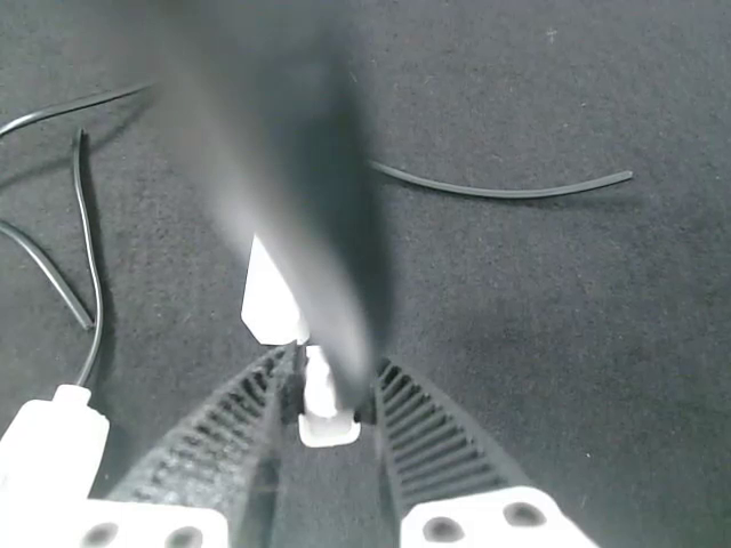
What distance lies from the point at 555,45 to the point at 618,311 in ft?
0.408

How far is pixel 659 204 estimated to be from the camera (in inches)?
8.19

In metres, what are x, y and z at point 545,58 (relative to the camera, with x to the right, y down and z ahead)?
(0.084, -0.093, 0.235)

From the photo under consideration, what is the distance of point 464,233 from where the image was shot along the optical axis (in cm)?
21.2

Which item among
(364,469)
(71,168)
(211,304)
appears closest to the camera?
(364,469)

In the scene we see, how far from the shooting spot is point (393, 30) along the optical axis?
0.248 m

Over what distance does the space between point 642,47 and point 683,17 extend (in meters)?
0.026

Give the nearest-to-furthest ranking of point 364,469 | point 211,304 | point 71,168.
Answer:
point 364,469
point 211,304
point 71,168

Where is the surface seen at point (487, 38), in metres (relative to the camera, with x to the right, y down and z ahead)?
(0.059, -0.106, 0.241)

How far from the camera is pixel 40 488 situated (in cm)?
18.2

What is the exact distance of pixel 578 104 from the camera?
0.740 ft

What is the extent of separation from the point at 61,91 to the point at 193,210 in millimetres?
99

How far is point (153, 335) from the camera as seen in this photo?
0.209 meters

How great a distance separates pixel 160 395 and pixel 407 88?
0.550ft

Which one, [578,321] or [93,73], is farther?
[93,73]

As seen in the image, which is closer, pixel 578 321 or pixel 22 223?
pixel 578 321

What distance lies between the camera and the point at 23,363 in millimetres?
210

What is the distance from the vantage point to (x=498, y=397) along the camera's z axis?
0.623 feet

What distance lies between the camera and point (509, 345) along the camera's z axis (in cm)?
19.6

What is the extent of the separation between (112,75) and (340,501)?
0.723 ft

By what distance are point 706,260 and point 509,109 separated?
0.099m

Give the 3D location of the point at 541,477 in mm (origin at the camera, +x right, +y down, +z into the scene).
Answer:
(63, 73, 180)
